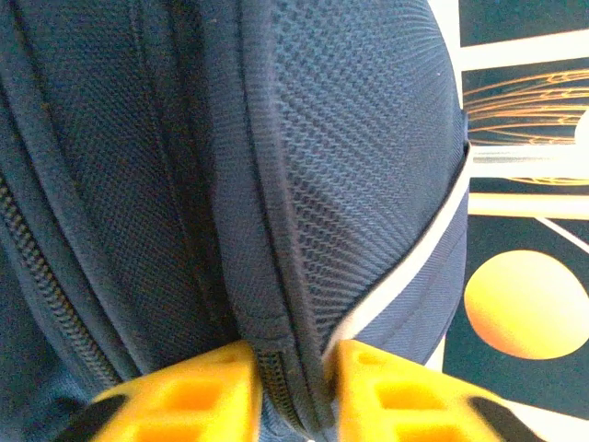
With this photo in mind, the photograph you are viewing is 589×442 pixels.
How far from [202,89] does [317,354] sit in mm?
61

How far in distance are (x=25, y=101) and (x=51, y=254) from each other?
32 mm

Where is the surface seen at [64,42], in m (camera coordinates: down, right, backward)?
(-0.036, -0.045, -0.071)

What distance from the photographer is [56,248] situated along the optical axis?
79 mm

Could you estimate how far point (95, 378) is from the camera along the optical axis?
0.09m

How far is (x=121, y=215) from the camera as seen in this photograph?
8.1cm

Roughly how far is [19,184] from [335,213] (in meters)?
0.07

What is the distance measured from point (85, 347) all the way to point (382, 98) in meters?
0.09

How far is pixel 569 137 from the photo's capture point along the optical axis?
602 millimetres

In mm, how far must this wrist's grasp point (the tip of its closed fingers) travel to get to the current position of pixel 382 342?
29

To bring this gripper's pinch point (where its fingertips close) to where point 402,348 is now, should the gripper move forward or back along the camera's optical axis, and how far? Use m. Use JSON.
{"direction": "forward", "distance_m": 0.031}

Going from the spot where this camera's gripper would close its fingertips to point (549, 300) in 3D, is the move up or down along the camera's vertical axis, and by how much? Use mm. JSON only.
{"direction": "down", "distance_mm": 93}

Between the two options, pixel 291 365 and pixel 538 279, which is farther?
pixel 538 279

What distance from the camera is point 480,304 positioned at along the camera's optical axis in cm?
62.8

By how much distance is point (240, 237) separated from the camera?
2.92 inches

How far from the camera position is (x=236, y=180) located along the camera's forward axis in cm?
7.1

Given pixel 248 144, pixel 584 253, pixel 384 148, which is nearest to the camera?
pixel 248 144

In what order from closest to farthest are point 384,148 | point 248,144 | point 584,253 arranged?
point 248,144, point 384,148, point 584,253

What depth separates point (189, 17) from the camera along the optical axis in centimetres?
7.0

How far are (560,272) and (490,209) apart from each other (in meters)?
0.15

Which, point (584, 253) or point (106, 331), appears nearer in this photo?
point (106, 331)

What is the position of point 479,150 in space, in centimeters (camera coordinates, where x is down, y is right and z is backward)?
(-13.7, 35.2, -68.4)

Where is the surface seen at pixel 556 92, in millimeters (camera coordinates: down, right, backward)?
(-187, 378, -517)

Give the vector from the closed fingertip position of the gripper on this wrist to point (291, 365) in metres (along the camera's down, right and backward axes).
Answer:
(-0.003, -0.002, 0.015)

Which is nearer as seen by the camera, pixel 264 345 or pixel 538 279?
pixel 264 345

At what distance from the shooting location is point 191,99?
0.248ft

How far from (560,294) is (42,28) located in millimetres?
727
